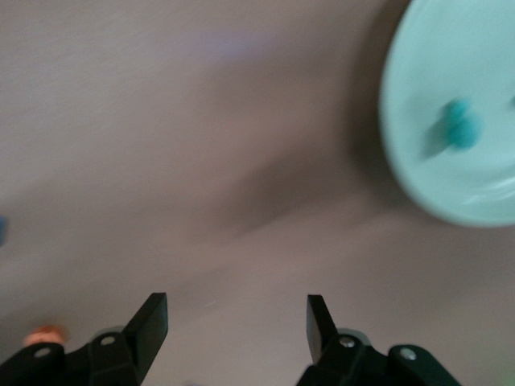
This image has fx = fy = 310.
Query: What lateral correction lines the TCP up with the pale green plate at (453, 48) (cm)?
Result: right: 13.5
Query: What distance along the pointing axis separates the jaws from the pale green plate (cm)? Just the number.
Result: 5.0
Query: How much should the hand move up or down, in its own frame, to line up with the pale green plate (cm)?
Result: up: 14.8
